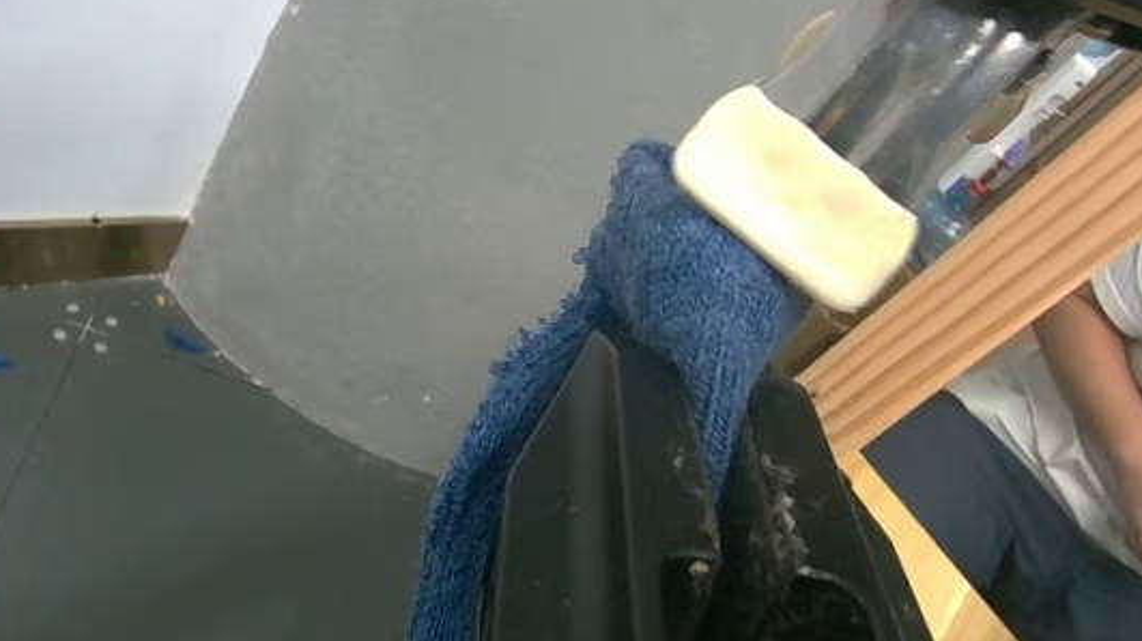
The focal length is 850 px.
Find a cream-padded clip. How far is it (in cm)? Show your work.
Location: (809, 211)
Edge pixels: (699, 122), (888, 276)
Span in the image = sqrt((888 - 699)^2 + (276 - 122)^2) = 244 px
Real span ≈ 2.1 cm
Depth = focal length * real span / span in the image = 850 * 2.1 / 244 = 7.3 cm
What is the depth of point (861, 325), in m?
0.40
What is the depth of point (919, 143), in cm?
7.6
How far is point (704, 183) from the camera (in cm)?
7.5
